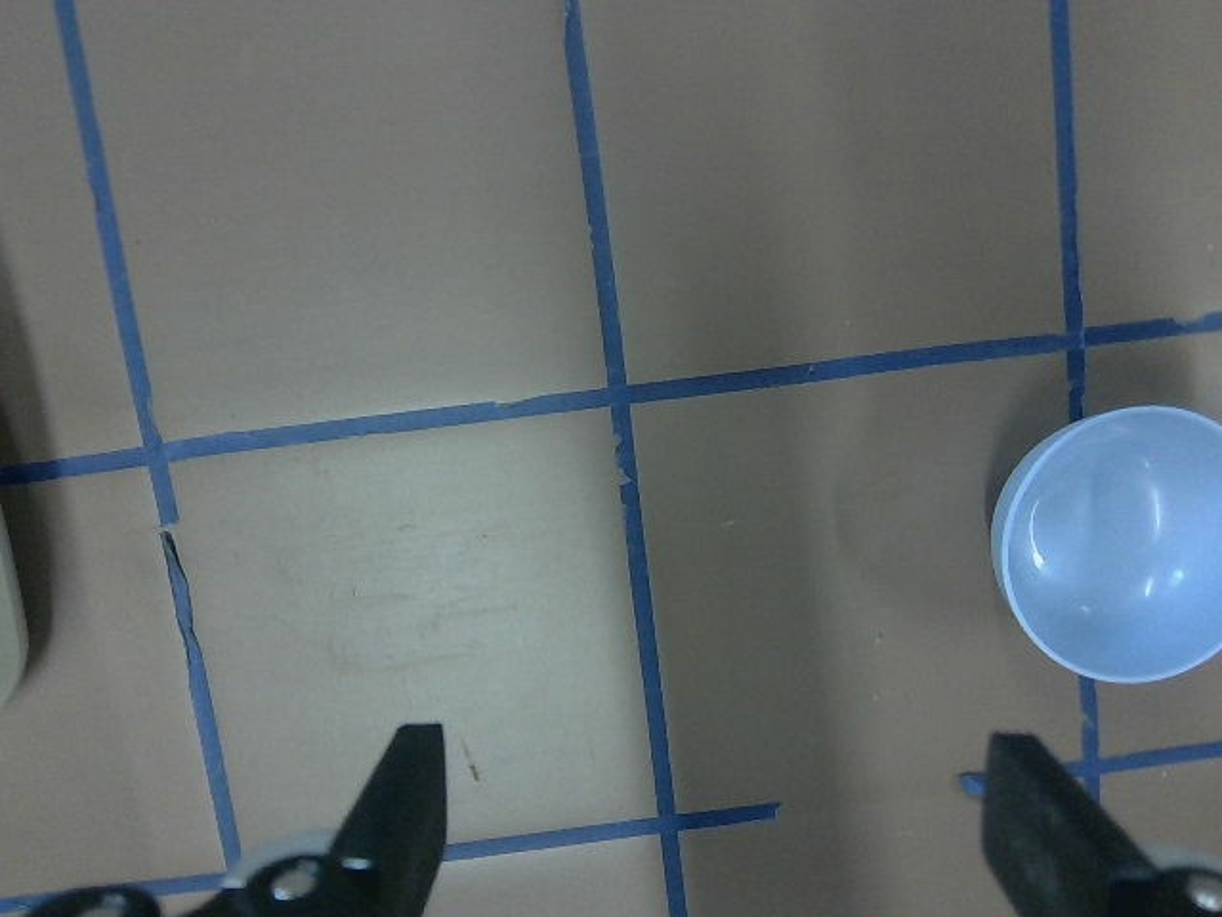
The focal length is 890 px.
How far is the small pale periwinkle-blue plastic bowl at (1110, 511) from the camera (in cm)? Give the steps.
Physical span ≈ 13.1 cm
Opposite edges: (1106, 413), (1106, 681)
Span in pixels = 681 - 413 = 268 px
Depth = focal length · physical span / span in pixels = 890 · 13.1 / 268 = 43.5 cm
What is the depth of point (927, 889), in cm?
50.4
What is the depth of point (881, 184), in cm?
44.6
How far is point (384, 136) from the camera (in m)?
0.436
